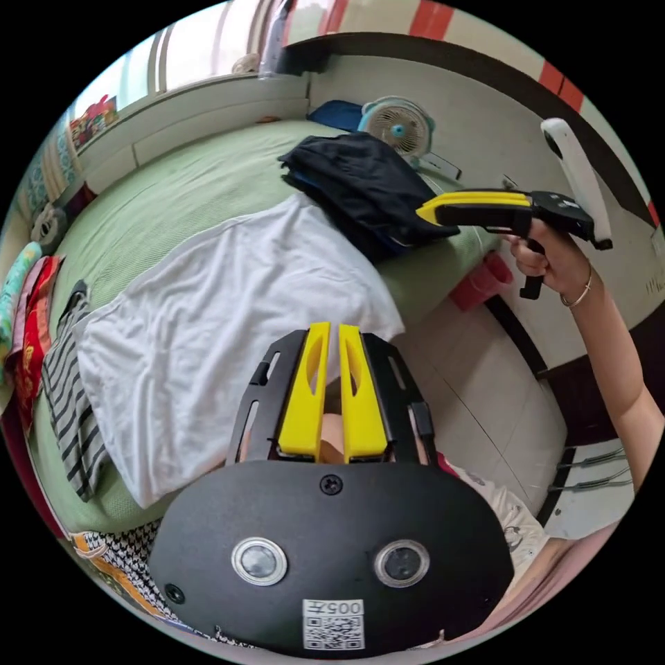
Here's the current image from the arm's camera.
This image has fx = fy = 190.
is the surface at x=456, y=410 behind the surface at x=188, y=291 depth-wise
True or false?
True

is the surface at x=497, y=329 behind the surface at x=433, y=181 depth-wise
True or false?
True

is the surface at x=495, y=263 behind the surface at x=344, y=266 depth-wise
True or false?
True

